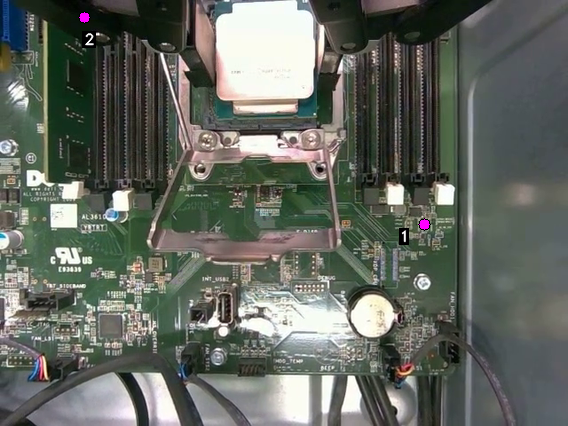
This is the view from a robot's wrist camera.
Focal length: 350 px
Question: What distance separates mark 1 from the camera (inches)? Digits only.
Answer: 6.4

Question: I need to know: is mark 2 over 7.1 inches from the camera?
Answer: No

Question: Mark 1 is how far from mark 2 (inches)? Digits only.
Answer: 5.9

